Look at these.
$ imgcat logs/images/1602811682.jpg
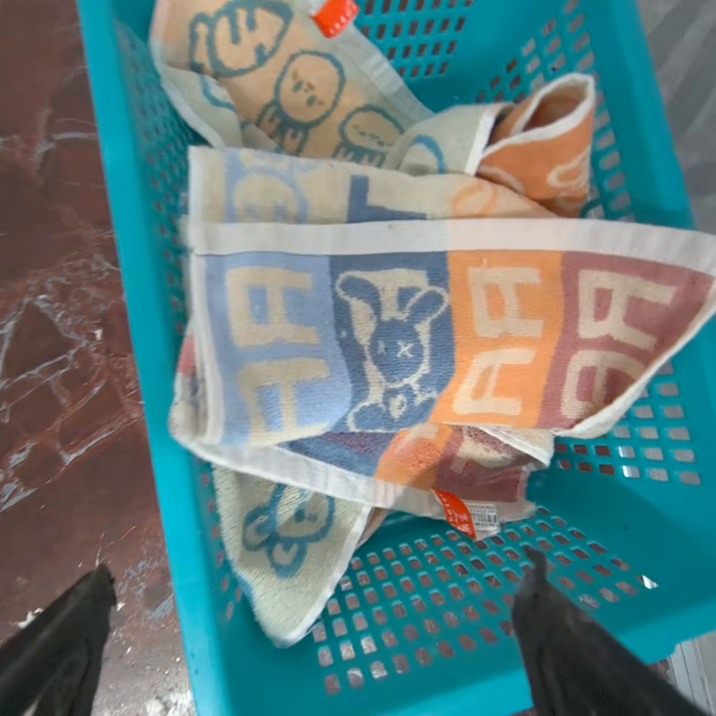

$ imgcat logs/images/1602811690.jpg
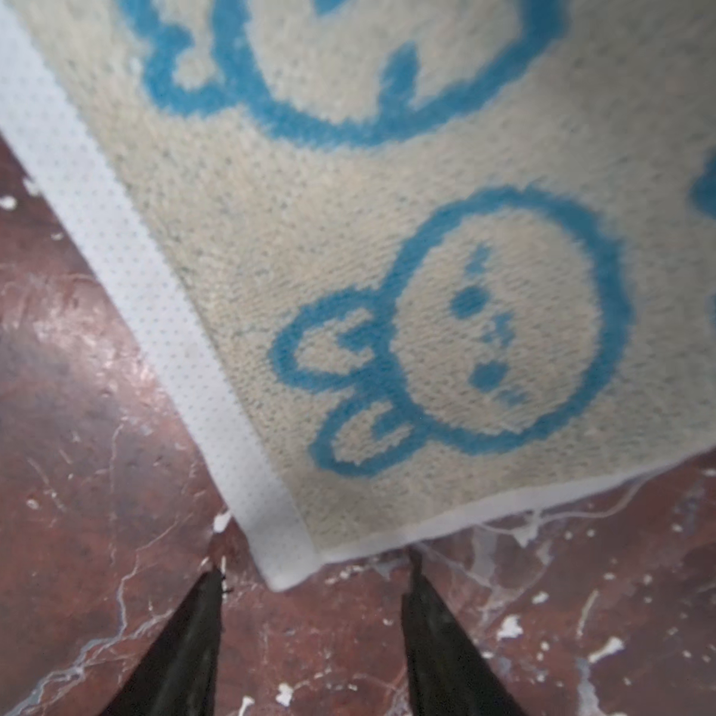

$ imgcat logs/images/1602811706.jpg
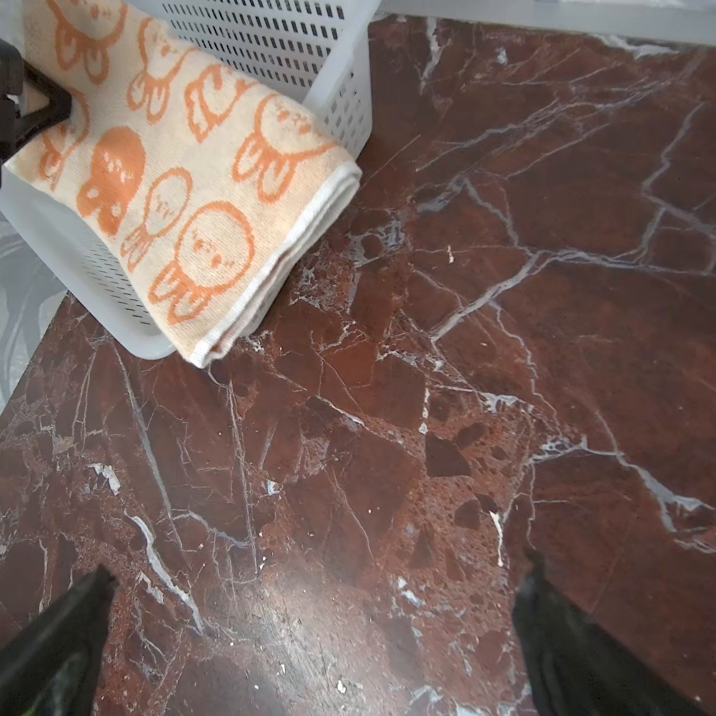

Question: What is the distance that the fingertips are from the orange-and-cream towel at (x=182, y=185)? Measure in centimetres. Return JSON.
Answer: {"value_cm": 22.0}

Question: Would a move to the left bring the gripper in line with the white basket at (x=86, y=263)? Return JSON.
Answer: {"value": true}

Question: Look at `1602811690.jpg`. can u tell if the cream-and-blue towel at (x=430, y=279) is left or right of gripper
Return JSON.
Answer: {"value": "right"}

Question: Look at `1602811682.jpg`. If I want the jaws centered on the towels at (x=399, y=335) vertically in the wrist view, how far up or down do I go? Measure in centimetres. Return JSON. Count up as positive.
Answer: {"up_cm": 0.7}

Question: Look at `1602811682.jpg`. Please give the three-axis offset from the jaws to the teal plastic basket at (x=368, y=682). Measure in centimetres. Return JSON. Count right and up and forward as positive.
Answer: {"right_cm": 2.7, "up_cm": -10.1, "forward_cm": 3.2}

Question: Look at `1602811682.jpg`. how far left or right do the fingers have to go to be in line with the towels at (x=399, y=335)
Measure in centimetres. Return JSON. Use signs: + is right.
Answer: {"right_cm": 4.9}

